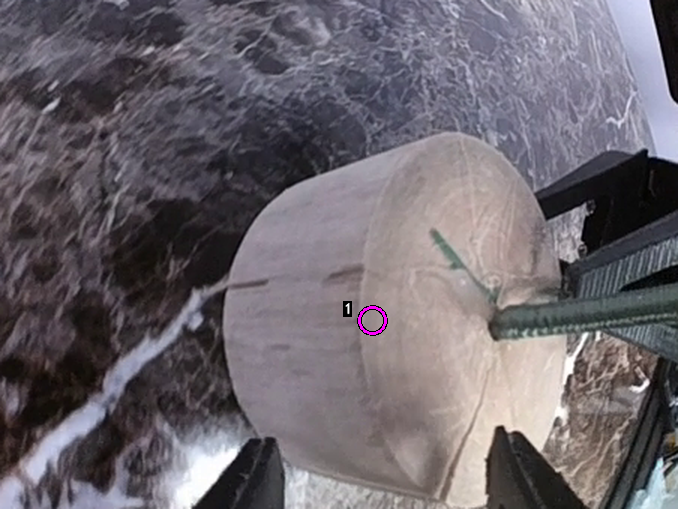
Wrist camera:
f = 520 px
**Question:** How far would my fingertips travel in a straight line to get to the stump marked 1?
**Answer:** 1.2 inches.

